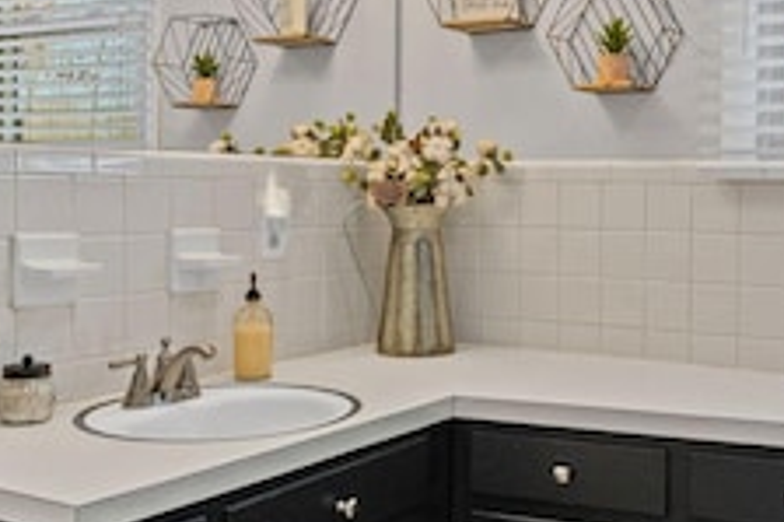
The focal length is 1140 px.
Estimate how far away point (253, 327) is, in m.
2.309
